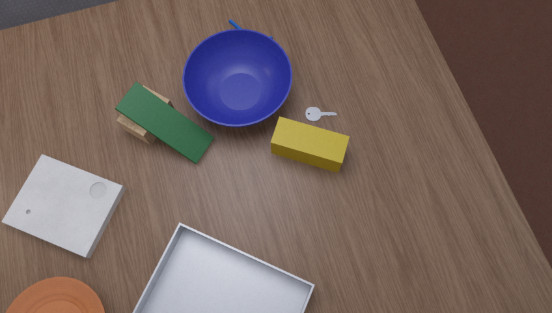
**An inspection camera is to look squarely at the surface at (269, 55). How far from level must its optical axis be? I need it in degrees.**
34°.

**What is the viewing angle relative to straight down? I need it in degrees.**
19°.

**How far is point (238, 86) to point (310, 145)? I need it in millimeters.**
188 mm.

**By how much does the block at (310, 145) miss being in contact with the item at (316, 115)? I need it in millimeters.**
30 mm.

